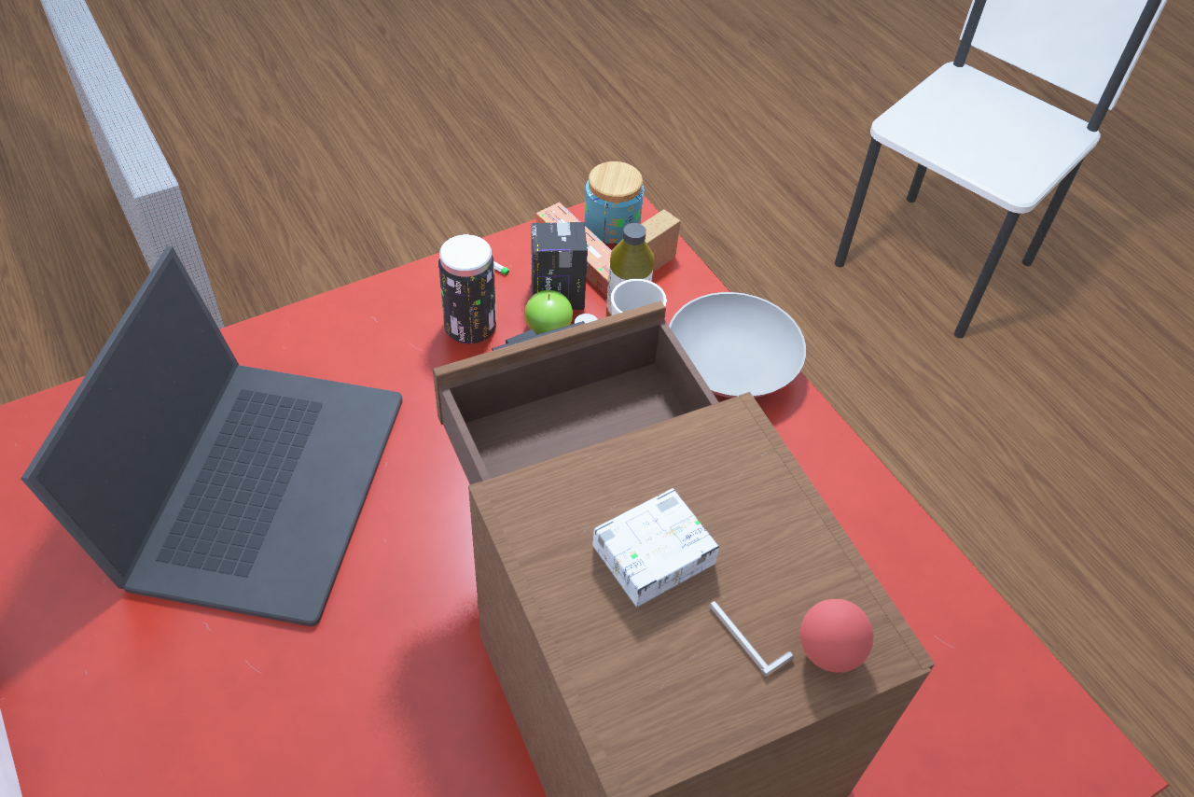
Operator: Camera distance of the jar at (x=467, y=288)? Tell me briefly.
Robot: Somewhere near 141.9 centimetres.
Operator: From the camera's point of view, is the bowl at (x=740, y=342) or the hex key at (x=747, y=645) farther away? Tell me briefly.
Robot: The bowl is the farther one.
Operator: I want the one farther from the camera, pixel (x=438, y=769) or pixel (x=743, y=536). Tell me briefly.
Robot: The farther one is pixel (x=438, y=769).
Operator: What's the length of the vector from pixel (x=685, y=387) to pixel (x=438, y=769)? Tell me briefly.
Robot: roughly 47.8 centimetres
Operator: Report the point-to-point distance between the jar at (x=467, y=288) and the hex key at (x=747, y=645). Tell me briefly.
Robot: 69.0 centimetres or so.
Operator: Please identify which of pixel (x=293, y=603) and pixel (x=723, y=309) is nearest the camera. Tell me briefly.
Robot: The closer one is pixel (x=293, y=603).
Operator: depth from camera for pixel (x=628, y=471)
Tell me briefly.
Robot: About 101.6 centimetres from the camera.
